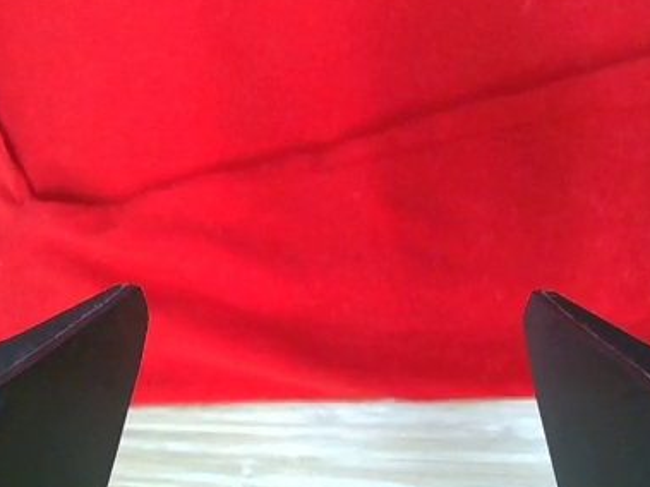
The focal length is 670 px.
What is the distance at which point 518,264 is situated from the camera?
267mm

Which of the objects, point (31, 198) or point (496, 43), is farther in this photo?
point (31, 198)

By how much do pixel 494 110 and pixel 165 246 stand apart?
0.17m

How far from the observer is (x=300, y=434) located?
1.071ft

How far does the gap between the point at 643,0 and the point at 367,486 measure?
0.775ft

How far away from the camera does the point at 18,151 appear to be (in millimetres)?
367

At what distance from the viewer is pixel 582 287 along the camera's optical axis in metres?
0.26

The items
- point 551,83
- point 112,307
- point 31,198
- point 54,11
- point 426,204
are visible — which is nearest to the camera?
point 112,307

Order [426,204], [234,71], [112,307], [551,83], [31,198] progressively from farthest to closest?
[31,198] > [234,71] > [426,204] > [551,83] > [112,307]

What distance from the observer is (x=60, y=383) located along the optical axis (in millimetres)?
109

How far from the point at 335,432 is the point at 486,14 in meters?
0.20

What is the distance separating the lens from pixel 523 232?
0.866 ft

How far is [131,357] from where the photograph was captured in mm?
145

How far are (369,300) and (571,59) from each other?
0.13 m

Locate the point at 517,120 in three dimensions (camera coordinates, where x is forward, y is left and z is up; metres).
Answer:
(0.256, -0.074, 0.048)

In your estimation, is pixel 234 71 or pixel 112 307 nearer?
pixel 112 307

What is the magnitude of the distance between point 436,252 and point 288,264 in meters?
0.07

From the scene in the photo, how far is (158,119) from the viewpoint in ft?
1.07

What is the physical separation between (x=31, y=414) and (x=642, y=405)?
87 millimetres

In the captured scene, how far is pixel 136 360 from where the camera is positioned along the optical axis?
5.74 inches

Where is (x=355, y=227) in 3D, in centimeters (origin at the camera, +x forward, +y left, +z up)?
(29.3, -1.4, 0.7)

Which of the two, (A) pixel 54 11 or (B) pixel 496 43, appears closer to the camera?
(B) pixel 496 43

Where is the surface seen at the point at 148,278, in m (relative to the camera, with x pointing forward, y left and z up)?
(0.345, 0.090, -0.018)
